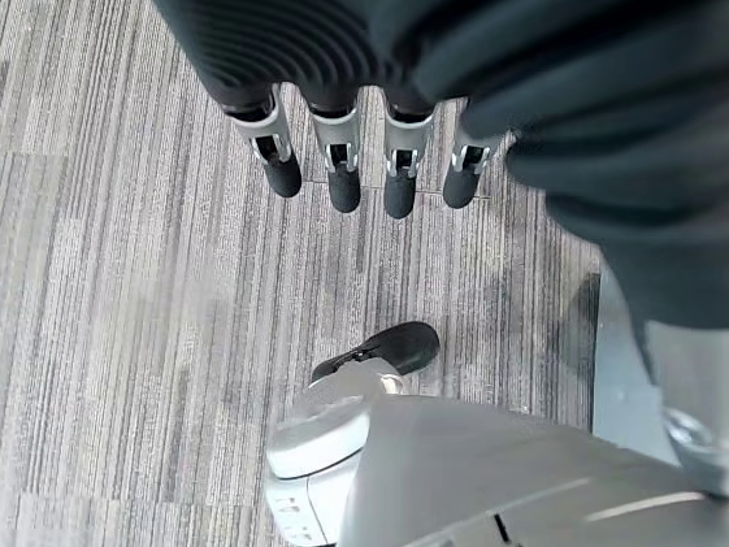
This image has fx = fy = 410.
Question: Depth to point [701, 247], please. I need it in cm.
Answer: Point [701, 247] sits about 5.7 cm away.

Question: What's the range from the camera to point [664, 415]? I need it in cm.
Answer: 9.0 cm.

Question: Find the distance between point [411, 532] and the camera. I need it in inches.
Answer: It's roughly 4.8 in from the lens.

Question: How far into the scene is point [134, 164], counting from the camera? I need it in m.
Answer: Depth: 0.575 m.

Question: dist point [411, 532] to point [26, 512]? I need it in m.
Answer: Around 0.617 m.

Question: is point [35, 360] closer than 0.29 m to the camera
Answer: No.

